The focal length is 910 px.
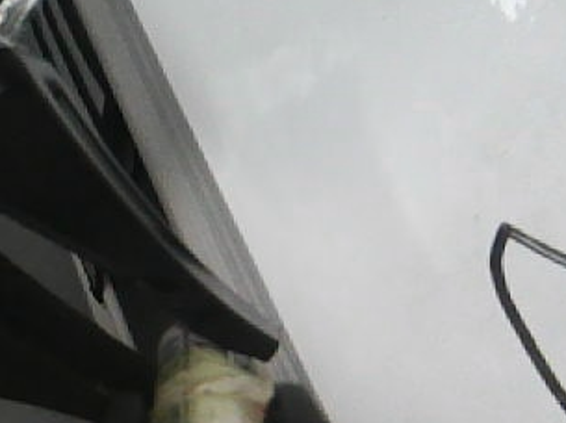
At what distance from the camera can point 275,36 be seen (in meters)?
0.280

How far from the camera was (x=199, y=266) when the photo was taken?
162mm

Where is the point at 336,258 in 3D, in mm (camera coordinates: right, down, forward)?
(15, 13, 258)

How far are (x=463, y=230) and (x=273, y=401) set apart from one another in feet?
0.458

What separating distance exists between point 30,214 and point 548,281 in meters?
0.131

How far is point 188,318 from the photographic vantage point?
15.6 cm

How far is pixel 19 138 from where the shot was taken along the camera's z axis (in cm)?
14.4

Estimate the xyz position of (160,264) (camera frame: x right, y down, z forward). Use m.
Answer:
(-0.021, 0.009, 0.155)

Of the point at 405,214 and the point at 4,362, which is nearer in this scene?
the point at 4,362

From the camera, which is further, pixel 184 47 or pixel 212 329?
pixel 184 47

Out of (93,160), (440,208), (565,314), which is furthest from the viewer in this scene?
(440,208)

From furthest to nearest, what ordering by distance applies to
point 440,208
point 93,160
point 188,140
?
point 188,140 → point 440,208 → point 93,160

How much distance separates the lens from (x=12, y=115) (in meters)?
0.143

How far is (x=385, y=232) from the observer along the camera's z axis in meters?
0.251

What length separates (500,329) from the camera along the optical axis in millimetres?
230

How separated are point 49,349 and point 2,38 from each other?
5.4 cm

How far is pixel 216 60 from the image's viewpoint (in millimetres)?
293

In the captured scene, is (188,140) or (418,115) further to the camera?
(188,140)

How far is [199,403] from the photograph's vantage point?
0.402 feet

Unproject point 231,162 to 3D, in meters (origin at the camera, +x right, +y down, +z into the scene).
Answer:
(-0.016, -0.015, 0.283)

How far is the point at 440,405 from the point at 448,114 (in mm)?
76

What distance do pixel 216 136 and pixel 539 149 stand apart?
0.102 meters

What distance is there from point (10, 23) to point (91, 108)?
0.186 m
